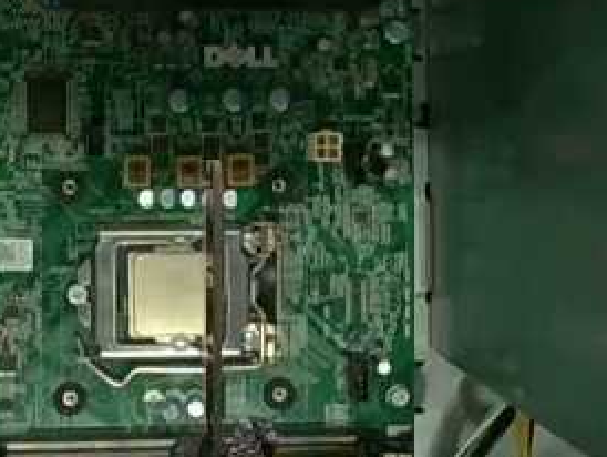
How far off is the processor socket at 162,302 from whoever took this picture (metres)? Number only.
0.309
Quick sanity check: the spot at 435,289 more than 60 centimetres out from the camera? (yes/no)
no
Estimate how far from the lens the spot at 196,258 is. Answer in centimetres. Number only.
30.9
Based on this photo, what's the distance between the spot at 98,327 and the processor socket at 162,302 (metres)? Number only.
0.024
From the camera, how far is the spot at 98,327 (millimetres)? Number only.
305
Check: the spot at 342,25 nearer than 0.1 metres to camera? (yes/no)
no
